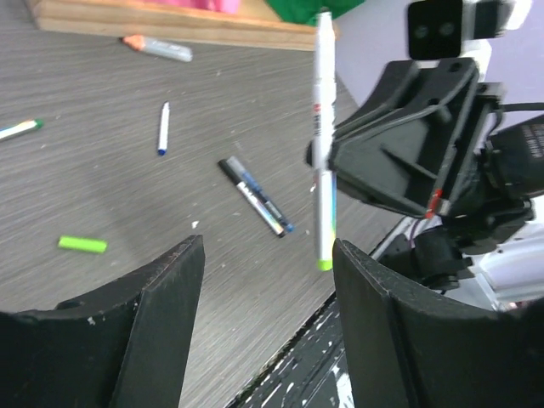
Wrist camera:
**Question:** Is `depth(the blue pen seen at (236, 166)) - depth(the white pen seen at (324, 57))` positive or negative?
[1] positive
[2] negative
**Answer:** 1

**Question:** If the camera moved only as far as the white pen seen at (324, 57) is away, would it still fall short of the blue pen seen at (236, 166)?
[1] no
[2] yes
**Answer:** 2

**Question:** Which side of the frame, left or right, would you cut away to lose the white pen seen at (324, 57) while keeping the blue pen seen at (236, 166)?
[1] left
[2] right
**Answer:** 2

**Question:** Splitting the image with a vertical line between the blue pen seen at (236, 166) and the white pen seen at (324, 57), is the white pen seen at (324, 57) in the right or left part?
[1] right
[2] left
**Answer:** 1

